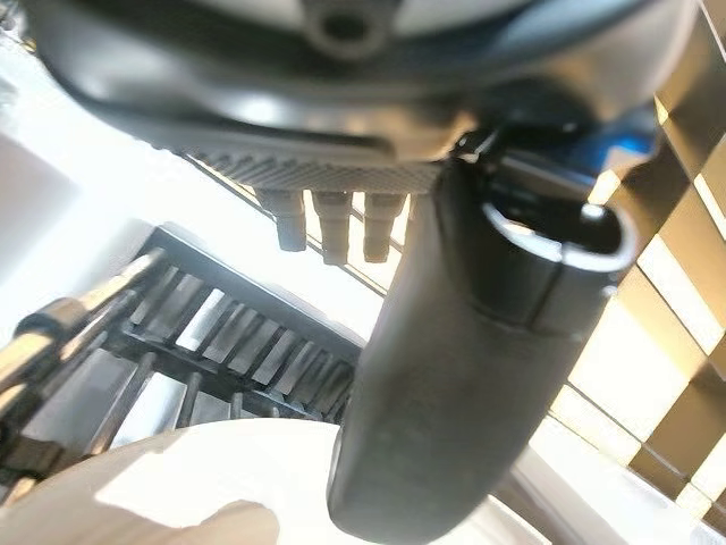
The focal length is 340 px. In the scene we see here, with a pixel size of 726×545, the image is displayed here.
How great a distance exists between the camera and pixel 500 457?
7.1 cm

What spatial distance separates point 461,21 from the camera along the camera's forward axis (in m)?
0.044

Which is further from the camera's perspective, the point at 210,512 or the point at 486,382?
the point at 210,512

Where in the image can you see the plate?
(171, 489)

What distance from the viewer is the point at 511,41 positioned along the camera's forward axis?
4.5 cm

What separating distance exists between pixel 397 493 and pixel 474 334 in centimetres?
5.3

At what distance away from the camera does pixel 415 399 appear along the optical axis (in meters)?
0.070

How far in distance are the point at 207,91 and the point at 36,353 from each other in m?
0.154

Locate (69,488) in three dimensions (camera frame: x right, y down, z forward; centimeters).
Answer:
(-8.1, 5.1, 9.1)

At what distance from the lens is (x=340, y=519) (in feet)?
0.312

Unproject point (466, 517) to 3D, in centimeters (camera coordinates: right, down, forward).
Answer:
(2.3, 5.9, 9.1)

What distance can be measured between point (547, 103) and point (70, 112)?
1.042 feet

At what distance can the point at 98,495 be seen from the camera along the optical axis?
9.3 cm

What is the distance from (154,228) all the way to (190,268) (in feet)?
0.123

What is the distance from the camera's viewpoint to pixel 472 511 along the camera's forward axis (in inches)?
3.48

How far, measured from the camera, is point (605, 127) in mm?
50

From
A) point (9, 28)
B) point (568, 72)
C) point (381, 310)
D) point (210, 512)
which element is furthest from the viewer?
point (9, 28)
